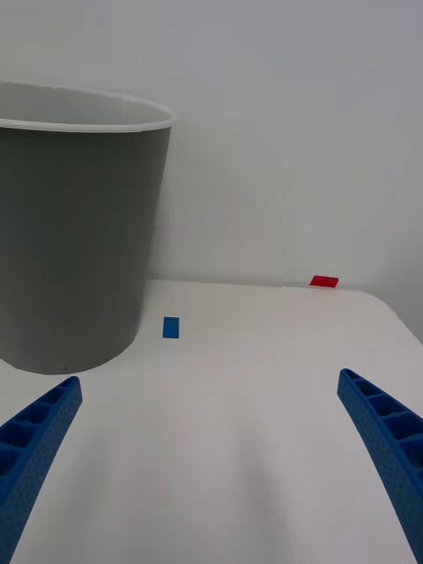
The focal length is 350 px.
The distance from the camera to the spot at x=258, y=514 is 9.9in.
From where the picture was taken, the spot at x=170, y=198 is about 17.3in away.
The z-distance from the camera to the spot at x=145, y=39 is 13.3in.
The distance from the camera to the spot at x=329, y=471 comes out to 11.4in.
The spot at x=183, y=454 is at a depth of 11.1in.
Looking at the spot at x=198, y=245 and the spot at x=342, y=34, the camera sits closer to the spot at x=342, y=34.
